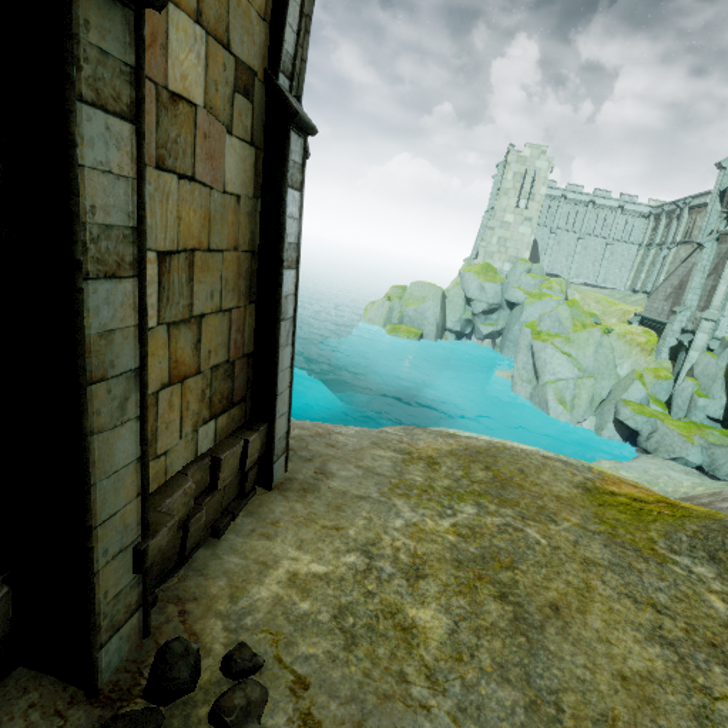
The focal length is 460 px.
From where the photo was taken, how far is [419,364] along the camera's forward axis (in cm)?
4327

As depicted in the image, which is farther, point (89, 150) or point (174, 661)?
point (174, 661)

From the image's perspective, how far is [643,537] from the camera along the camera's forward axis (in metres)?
8.35

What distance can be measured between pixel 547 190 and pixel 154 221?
63.7m

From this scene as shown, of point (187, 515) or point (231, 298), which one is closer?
point (187, 515)

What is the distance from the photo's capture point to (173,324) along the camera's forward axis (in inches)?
203

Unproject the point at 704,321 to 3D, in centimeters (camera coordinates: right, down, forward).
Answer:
(2043, -255, 2583)

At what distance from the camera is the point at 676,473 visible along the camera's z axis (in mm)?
20302

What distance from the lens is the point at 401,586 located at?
628cm

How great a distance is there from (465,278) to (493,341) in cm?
761

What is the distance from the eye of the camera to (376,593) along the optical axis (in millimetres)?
6087

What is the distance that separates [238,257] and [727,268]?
98.4 ft

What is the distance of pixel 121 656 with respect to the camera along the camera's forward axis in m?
4.54

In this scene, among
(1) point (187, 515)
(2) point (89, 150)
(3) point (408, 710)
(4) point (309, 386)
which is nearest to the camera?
(2) point (89, 150)

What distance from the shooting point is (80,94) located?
3.14 m

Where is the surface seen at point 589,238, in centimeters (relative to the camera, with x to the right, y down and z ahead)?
(3018, -1676, 5839)

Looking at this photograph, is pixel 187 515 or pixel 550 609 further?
pixel 550 609

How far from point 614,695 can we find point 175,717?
4703mm

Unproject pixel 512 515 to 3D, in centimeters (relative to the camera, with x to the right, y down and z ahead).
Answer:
(279, 282, 843)

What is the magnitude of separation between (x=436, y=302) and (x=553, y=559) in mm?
40067

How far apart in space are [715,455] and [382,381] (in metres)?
26.5

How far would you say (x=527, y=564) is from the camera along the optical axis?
281 inches

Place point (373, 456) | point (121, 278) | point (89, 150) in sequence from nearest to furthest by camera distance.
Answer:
1. point (89, 150)
2. point (121, 278)
3. point (373, 456)
